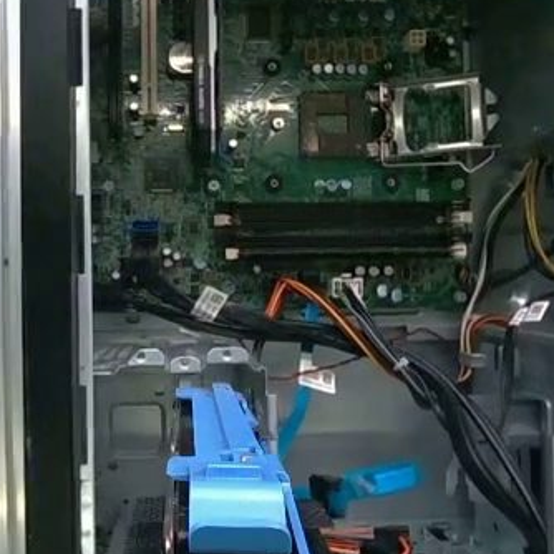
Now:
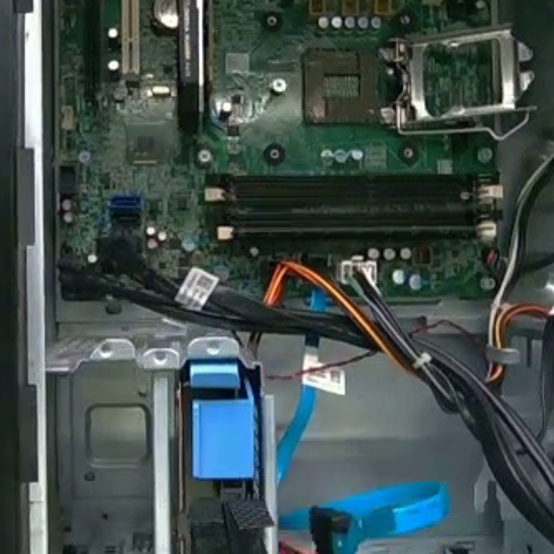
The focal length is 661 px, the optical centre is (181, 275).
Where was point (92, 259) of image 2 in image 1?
[115, 276]
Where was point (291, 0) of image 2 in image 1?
[288, 49]
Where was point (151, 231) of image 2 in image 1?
[167, 251]
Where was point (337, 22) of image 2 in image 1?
[329, 68]
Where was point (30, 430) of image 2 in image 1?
[81, 422]
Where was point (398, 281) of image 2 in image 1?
[382, 294]
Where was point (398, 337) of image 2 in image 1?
[380, 344]
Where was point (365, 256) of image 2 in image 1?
[353, 273]
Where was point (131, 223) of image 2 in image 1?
[150, 244]
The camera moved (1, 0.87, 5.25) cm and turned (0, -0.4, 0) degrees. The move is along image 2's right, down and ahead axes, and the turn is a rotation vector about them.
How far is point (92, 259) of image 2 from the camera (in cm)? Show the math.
In image 1: (115, 276)
Lens distortion: small
With the camera's turn undone = (115, 276) rotated by (0, 0.4, 0) degrees = (120, 276)
Parallax in x = 120 - 92 = 28 px
Pixels from centre = 120 - 181 = -61 px
Depth = (focal length * move right - pixels from centre * move ahead) / parallax = (661 * 1 - (-61) * 5.25) / 28 = (661 - (-320.25)) / 28 = 981.25 / 28 = 35.0 cm
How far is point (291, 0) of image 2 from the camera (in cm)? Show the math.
In image 1: (288, 49)
Lens distortion: small
With the camera's turn undone = (288, 49) rotated by (0, 0.4, 0) degrees = (293, 49)
Parallax in y = 49 - 0 = 49 px
Pixels from centre = 49 - 275 = -226 px
Depth = (focal length * move down - pixels from centre * move ahead) / parallax = (661 * 0.87 - (-226) * 5.25) / 49 = (575.07 - (-1186.5)) / 49 = 1761.57 / 49 = 36.0 cm
